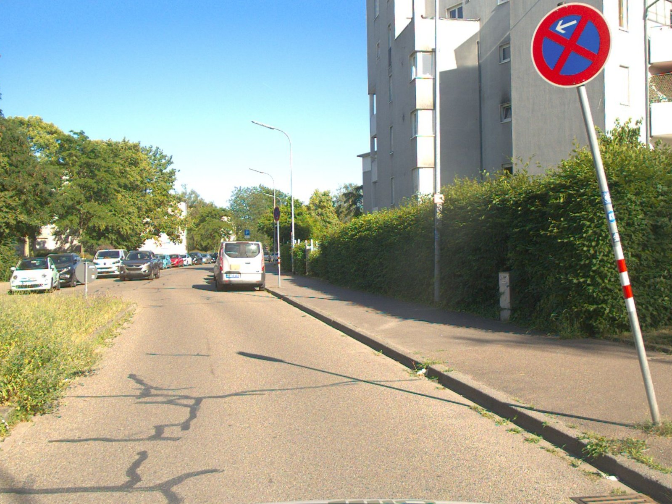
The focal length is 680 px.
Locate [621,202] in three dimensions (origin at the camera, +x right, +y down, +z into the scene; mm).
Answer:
(4172, -693, 9834)

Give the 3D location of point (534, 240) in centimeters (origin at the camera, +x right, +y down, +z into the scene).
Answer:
(355, -19, 1204)

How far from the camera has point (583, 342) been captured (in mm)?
9500

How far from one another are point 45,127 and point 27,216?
114 feet

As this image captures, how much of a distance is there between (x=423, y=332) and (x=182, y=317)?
7.02m

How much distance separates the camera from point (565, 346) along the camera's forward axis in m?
9.24

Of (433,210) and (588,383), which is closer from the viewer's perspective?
(588,383)

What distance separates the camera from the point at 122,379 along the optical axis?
8.36 meters

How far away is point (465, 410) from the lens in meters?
6.57

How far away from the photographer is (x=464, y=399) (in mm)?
7077

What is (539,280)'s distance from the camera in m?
11.5

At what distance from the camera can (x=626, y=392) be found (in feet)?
21.1

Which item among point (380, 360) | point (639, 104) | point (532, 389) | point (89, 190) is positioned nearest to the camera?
point (532, 389)

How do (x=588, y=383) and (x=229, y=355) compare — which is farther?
(x=229, y=355)

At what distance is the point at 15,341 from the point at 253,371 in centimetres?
301

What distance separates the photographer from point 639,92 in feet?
86.4

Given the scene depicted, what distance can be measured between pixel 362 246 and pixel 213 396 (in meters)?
16.9

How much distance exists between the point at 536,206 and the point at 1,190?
109ft

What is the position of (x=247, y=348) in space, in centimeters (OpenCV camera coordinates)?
(-142, 147, 1090)

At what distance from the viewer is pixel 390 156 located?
1499 inches

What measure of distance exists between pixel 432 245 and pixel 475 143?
59.5 feet

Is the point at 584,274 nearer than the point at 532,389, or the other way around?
the point at 532,389

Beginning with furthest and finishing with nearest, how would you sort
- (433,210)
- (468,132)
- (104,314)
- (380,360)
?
(468,132) → (433,210) → (104,314) → (380,360)
